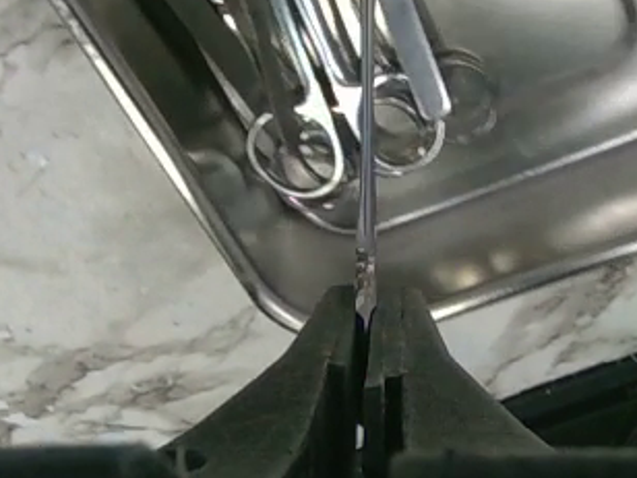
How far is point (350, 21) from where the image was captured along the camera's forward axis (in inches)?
8.90

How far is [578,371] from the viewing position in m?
0.30

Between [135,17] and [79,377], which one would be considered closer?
[135,17]

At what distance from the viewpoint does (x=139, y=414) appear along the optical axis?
1.077 ft

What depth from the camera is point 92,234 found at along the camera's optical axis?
280 mm

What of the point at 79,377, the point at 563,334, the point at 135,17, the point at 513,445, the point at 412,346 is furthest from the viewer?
the point at 79,377

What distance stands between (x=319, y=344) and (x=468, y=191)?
0.15 metres

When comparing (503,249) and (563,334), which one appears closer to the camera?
(503,249)

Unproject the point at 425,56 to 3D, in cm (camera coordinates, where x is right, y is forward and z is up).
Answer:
(3.0, 22.7, 5.2)

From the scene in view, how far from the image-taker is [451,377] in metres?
0.10

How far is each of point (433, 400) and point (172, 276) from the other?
207 mm

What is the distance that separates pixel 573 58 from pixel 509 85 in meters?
0.02

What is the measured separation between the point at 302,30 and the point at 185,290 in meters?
0.11

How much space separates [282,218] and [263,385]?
6.50 inches

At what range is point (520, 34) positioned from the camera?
225 millimetres

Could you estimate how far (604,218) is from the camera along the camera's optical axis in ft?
0.75

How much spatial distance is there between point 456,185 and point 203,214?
8.3cm

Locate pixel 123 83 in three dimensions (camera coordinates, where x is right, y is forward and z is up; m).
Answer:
(-0.046, 0.197, 0.037)

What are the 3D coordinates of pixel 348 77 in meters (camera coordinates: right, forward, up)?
(0.009, 0.233, 0.046)

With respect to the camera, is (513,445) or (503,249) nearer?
(513,445)

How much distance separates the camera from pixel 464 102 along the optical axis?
23.8 cm

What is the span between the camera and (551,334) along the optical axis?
0.29m

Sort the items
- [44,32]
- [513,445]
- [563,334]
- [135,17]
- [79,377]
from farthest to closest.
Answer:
[79,377]
[563,334]
[44,32]
[135,17]
[513,445]
